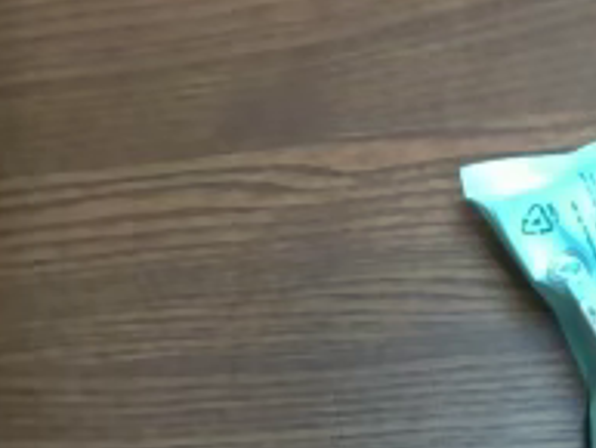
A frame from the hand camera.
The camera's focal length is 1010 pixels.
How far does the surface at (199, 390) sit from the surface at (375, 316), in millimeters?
58

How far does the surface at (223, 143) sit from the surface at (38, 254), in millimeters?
72

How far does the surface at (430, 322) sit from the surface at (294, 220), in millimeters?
57

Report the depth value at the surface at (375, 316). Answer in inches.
12.0

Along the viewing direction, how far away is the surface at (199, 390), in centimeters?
30.3

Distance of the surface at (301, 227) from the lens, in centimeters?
32.4

